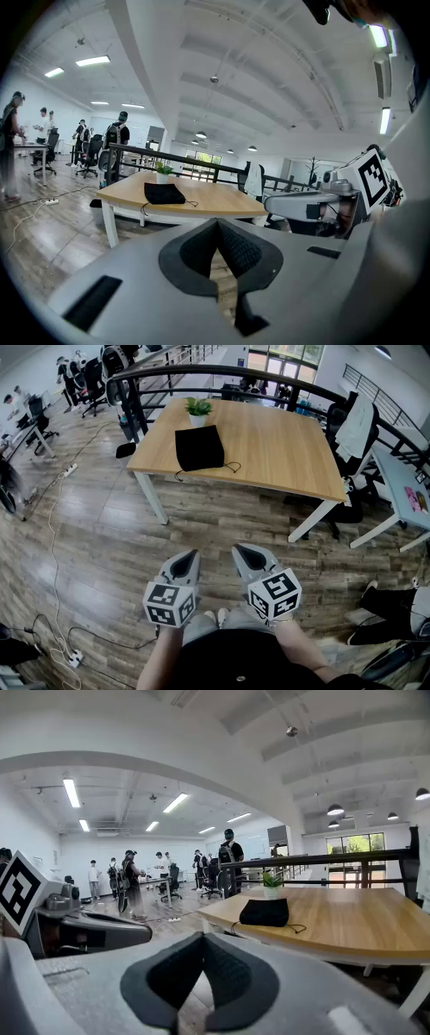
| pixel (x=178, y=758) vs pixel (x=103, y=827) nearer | Pixel (x=178, y=758). |
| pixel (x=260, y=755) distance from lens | 2.95 metres. |
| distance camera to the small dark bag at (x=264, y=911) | 0.63 metres. |
